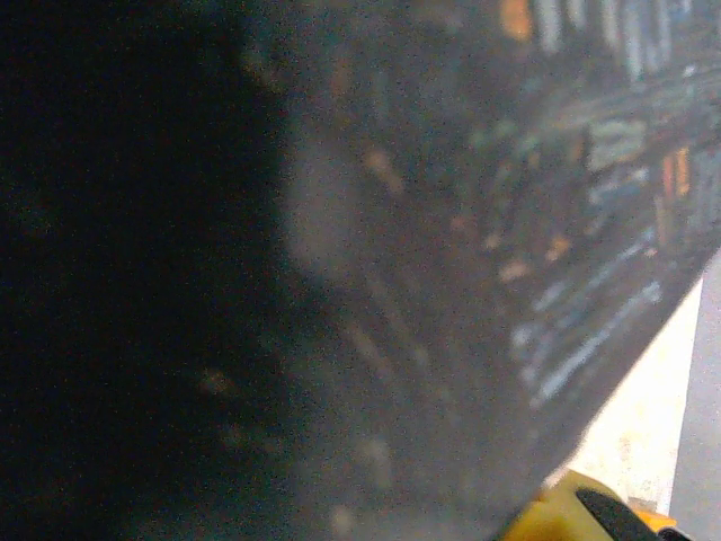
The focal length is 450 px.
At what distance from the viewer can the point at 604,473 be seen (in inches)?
11.21

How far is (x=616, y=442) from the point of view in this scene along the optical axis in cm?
29.6

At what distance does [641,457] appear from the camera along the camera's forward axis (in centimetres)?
33.7

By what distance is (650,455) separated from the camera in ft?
1.161

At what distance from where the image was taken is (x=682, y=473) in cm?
46.9

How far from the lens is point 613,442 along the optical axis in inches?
11.52

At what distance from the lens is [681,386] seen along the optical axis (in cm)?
40.4

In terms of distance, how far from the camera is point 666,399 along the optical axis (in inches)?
14.73

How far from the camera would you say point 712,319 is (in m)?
0.488
